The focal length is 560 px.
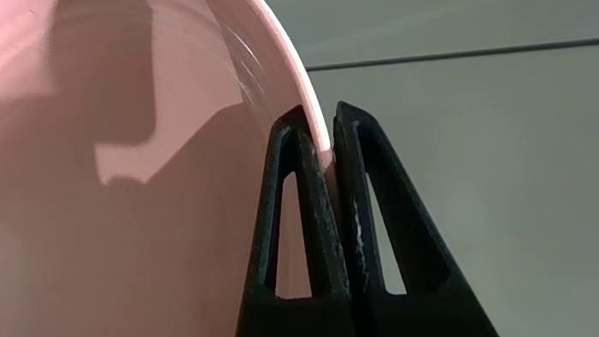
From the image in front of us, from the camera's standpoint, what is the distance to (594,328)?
0.877 ft

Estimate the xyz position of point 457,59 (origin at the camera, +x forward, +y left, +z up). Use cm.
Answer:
(31.4, -8.8, 6.2)

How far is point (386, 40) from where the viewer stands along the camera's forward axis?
0.346m

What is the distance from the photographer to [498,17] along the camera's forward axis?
296mm

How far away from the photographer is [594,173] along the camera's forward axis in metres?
0.265

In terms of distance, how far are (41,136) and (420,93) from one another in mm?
217

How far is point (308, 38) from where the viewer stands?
1.279 feet

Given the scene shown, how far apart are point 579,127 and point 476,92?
0.058 m

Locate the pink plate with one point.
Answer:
(24, 202)

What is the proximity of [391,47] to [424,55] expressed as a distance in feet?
0.078

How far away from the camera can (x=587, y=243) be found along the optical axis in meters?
0.268

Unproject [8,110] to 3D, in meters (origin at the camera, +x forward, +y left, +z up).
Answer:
(0.191, 0.102, 0.020)

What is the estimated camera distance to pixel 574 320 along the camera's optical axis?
0.900 ft

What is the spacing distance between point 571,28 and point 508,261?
4.79 inches

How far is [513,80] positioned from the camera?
29.2 centimetres
